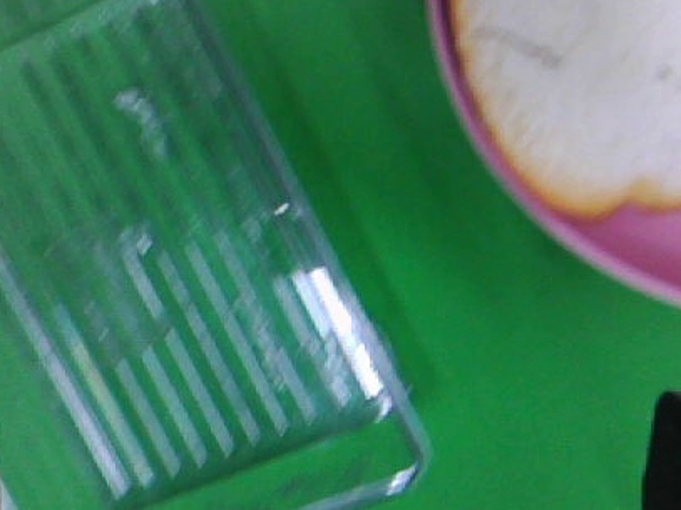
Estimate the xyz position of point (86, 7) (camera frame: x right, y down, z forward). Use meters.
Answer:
(-0.085, -0.082, 0.273)

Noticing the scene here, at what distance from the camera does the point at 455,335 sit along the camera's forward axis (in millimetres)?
283

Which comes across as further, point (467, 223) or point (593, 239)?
point (467, 223)

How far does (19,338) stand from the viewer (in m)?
0.297

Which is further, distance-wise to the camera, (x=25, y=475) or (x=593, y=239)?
(x=25, y=475)

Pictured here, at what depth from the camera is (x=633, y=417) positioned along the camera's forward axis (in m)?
0.283

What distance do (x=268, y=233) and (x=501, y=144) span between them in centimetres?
8.4

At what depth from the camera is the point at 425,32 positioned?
269 millimetres

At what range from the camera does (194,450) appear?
29.9cm

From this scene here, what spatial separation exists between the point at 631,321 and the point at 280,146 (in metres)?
0.131

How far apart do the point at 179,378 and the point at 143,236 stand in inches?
2.06

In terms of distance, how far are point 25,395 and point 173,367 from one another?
0.186 ft

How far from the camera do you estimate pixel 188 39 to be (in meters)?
0.273

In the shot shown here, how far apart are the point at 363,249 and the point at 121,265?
0.280 ft

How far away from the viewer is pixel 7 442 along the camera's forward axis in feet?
1.000

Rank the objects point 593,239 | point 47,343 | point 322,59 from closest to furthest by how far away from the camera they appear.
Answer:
1. point 593,239
2. point 322,59
3. point 47,343

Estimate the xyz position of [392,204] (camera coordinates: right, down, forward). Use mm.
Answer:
(17, -17, 278)

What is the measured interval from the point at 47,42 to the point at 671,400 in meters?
0.235

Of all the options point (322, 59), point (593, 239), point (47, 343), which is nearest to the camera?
point (593, 239)

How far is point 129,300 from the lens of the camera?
29.0 centimetres

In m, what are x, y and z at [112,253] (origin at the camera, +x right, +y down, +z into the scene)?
(-0.080, -0.001, 0.288)

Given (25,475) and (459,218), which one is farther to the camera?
(25,475)

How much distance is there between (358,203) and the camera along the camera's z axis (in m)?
0.279
